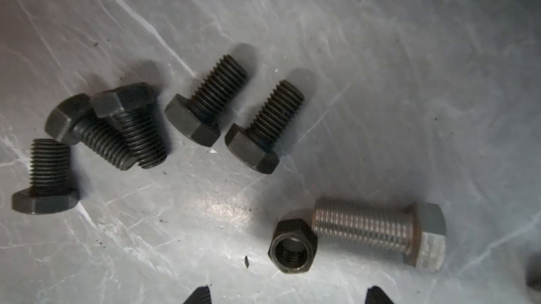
Stitching this image onto the left end of a panorama, would the silver bolt at (412, 232) sit nearer the stitch line than the far edge?
Answer:
yes
In a per-half count of items, which half's total, right or left, does the silver bolt at (412, 232) not add to?
Answer:
left
